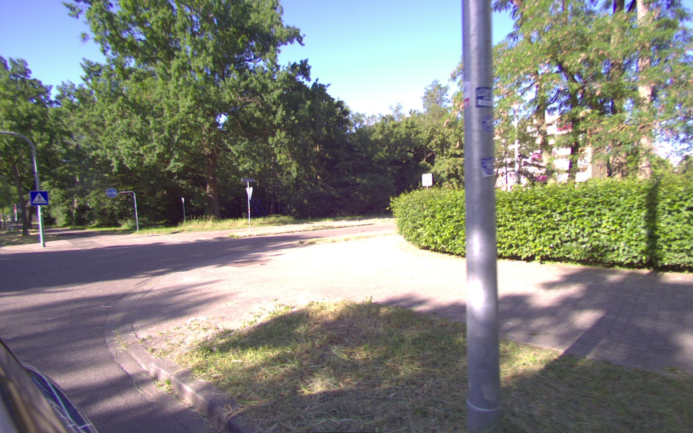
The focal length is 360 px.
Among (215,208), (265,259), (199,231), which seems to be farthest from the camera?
(215,208)

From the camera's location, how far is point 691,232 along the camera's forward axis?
208 inches

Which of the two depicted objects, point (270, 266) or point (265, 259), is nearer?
point (270, 266)

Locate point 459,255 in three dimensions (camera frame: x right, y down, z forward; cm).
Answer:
(279, 92, 847)

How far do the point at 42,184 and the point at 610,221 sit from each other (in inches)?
2438

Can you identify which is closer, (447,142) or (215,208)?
(215,208)

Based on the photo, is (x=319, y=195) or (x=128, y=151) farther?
(x=319, y=195)

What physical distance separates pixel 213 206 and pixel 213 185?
6.21 ft

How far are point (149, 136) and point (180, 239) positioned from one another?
6681mm

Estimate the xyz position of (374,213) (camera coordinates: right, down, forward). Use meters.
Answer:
(3.49, -0.19, 37.20)

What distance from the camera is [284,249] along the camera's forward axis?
44.4 ft

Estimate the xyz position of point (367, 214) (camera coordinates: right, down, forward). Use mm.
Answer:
(2712, -91, 36757)

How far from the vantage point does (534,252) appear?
6928 millimetres

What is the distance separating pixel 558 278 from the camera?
5651 millimetres

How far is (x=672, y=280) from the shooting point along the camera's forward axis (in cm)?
516

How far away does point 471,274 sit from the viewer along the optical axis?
6.36 meters

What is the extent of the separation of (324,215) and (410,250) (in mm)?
27201

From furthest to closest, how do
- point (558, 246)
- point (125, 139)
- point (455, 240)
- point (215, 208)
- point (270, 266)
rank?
point (215, 208), point (125, 139), point (270, 266), point (455, 240), point (558, 246)

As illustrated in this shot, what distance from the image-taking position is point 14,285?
8.02 meters

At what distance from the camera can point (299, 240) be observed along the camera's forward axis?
17.3m

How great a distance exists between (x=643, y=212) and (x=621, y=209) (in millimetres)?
282

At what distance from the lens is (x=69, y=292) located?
7.22 meters

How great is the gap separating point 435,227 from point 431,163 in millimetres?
42540
